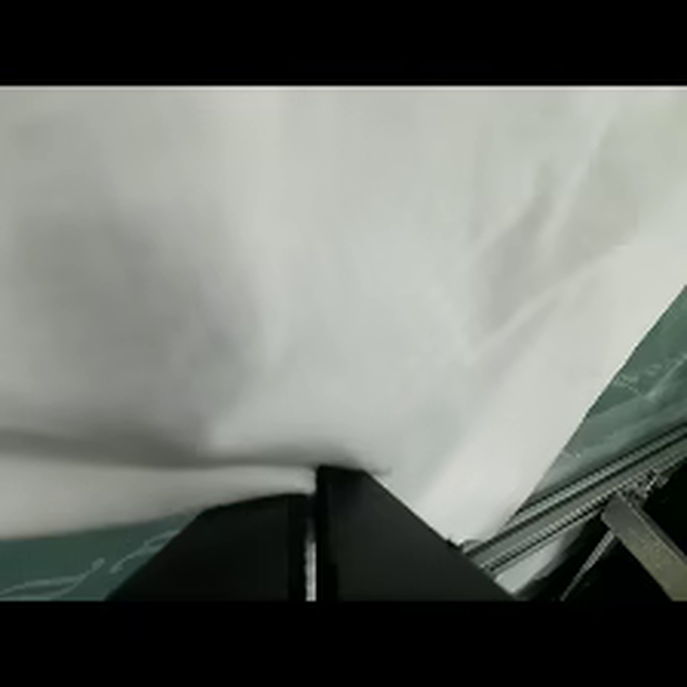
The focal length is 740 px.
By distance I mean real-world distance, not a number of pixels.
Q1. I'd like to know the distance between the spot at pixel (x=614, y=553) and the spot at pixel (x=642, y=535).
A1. It's about 2.0 inches.

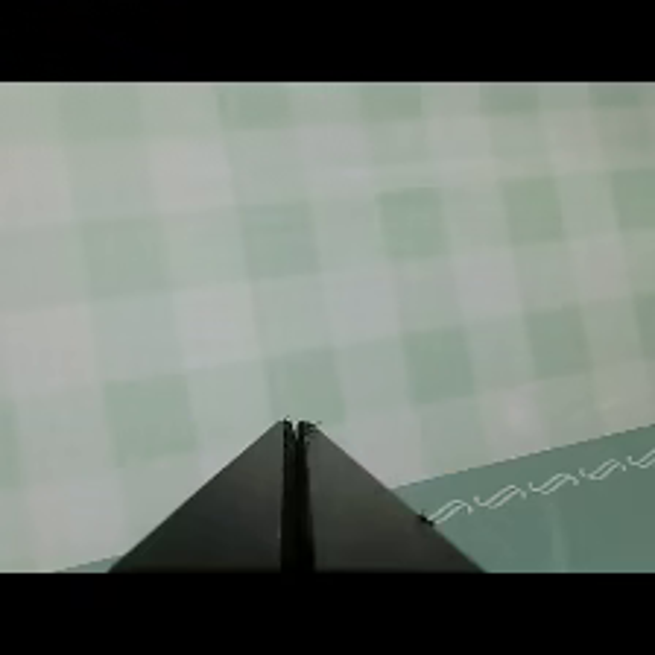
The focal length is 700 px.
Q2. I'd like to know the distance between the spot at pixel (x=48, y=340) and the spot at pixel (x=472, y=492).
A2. It's about 9.1 inches.

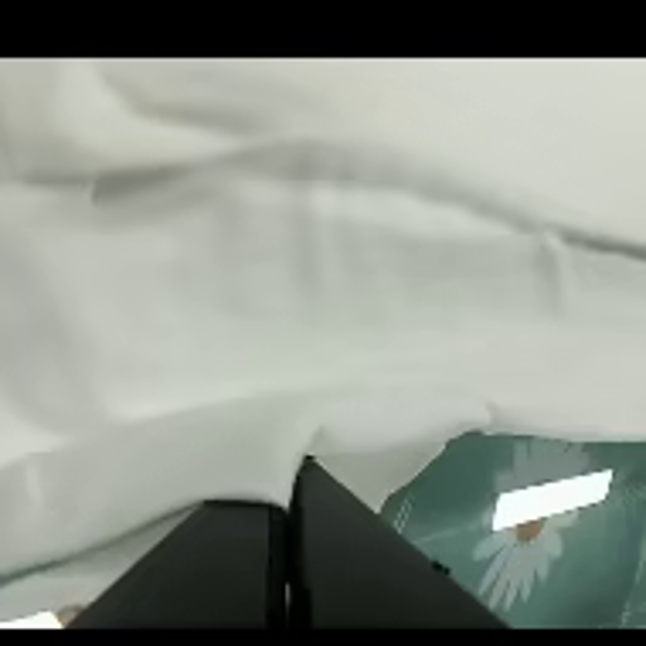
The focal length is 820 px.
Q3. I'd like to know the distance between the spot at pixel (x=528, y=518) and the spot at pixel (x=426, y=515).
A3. It's about 4.2 inches.

